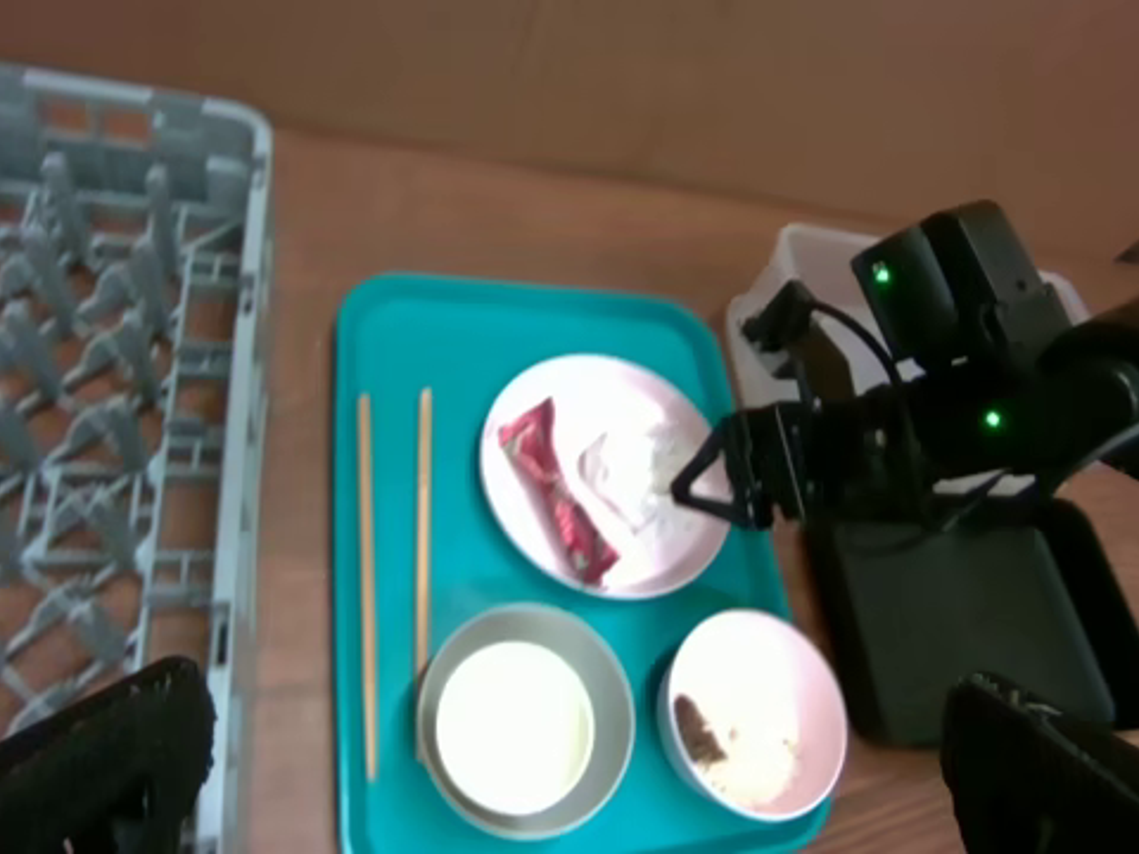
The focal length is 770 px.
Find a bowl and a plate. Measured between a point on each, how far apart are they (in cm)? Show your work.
Bowl: at (751, 679), depth ≈ 51.2 cm
Plate: at (613, 399), depth ≈ 58.5 cm
Offset across the image ≈ 20.9 cm
Depth offset = 58.5 - 51.2 = 7.3 cm
Straight-line distance = sqrt(offset across the image^2 + depth offset^2) = sqrt(20.9^2 + 7.3^2) = 22.1 cm
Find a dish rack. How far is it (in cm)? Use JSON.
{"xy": [48, 224], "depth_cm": 47.6}
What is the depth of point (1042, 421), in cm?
32.0
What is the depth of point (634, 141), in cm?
69.8
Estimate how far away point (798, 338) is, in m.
0.45
